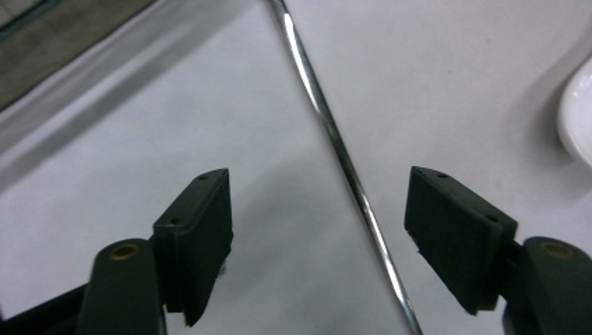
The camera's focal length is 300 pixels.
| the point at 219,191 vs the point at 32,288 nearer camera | the point at 219,191 |
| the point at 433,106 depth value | 14 centimeters |
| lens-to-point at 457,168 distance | 14 centimeters |
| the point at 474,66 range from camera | 14 centimeters |
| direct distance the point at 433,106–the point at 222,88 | 10 centimeters |
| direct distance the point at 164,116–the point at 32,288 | 9 centimeters |
